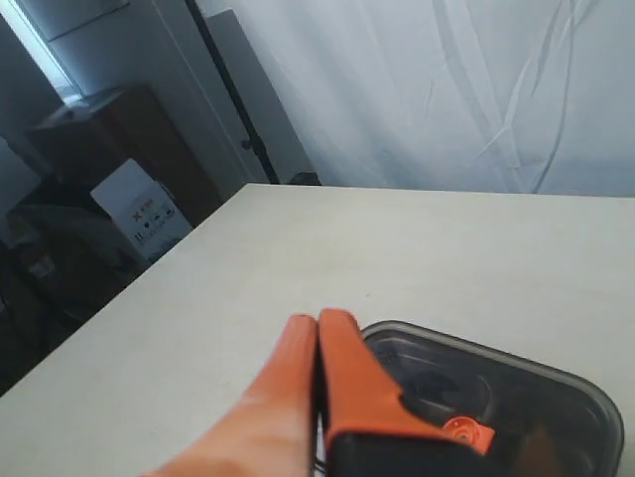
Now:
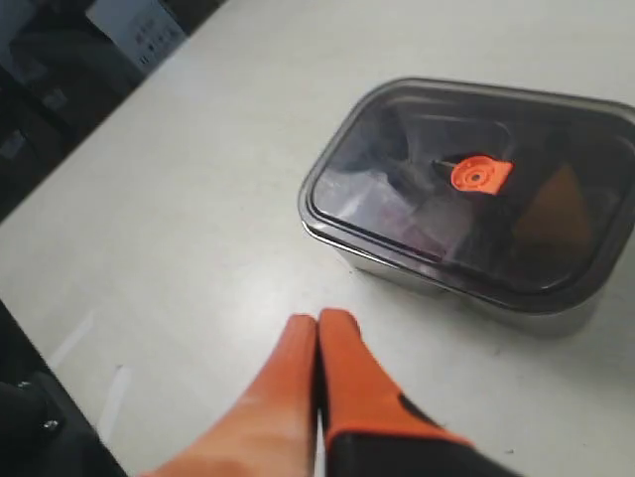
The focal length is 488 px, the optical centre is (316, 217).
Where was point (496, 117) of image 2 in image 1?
[477, 370]
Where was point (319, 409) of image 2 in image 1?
on the gripper
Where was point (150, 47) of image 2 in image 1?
[146, 224]
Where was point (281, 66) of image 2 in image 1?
[276, 272]
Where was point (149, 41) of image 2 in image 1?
[146, 219]
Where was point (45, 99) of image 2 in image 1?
[32, 267]
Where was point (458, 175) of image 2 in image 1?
[448, 427]
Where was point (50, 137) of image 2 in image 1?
[29, 305]
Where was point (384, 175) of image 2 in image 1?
hidden
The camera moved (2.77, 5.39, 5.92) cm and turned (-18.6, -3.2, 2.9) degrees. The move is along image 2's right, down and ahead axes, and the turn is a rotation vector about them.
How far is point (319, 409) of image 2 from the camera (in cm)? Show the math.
Same point in image 1: it moves with the camera, so can't triangulate
Depth ≈ 10.4 cm
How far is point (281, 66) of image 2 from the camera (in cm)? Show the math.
Same point in image 1: (276, 272)
Lens distortion: small
Corrected for the turn = (276, 272) rotated by (18.6, 3.2, -2.9) degrees = (302, 113)
Shift in y = 113 - 66 = 47 px
Pixels from centre = 113 - 217 = -104 px
Depth = (focal length × move down - pixels from centre × move ahead) / shift = (488 × 5.39 - (-104) × 5.92) / 47 = (2630.32 - (-615.68)) / 47 = 3246 / 47 = 69.1 cm
